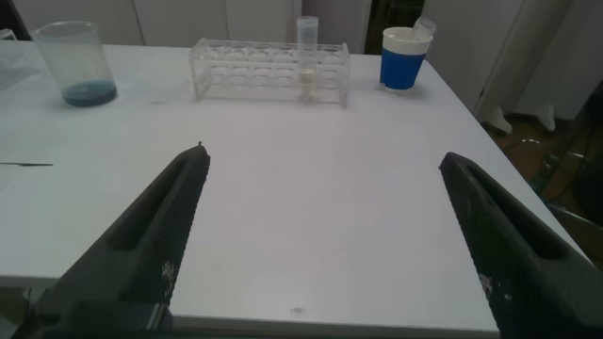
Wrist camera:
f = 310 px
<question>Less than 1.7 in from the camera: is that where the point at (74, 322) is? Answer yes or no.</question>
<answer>no</answer>
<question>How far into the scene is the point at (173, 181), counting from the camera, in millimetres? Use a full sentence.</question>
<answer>From the lens, the point at (173, 181) is about 98 mm away.</answer>
